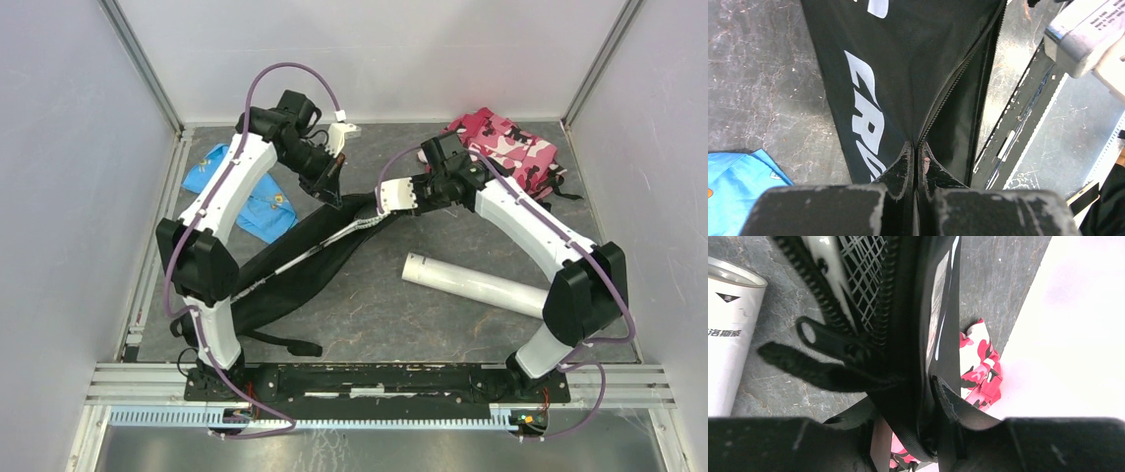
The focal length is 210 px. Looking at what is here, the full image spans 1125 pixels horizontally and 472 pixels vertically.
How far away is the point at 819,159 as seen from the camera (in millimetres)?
319

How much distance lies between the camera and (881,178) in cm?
8.3

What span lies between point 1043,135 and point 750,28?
60.1cm

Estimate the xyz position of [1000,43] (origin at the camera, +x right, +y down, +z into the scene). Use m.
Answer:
(0.155, -0.144, 0.409)

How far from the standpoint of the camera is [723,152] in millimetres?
267

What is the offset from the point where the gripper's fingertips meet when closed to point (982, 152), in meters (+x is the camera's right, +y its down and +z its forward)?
(0.137, 0.055, 0.310)

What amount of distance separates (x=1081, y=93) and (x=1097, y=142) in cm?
20.9

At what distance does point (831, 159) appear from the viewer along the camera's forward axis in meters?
0.328

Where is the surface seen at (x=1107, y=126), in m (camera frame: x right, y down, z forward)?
(0.583, 0.025, 0.654)

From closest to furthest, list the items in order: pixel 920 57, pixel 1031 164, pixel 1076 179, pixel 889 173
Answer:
1. pixel 889 173
2. pixel 920 57
3. pixel 1031 164
4. pixel 1076 179

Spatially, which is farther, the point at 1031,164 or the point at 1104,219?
the point at 1104,219

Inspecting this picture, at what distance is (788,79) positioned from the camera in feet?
0.913

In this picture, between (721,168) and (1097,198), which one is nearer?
(721,168)

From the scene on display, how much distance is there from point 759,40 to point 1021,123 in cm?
49.6

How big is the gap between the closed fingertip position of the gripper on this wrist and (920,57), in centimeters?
6.0

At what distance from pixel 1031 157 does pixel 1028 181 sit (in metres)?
0.068

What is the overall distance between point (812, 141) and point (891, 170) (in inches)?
10.32

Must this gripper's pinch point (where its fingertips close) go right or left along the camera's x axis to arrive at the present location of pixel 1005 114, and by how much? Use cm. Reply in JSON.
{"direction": "right", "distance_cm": 18.8}

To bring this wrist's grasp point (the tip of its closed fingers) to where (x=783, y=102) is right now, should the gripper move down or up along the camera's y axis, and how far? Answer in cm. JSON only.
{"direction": "up", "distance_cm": 4.1}

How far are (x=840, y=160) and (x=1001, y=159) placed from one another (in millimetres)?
346

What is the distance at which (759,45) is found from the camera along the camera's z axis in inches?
10.12

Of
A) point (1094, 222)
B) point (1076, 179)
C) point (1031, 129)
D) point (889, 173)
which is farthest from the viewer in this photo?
point (1094, 222)

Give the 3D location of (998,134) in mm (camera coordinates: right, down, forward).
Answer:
(173, 35, 466)

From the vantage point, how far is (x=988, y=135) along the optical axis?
454mm

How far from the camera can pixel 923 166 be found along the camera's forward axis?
96 mm

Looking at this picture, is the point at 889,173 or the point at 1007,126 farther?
the point at 1007,126

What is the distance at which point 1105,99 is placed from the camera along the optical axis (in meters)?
0.613
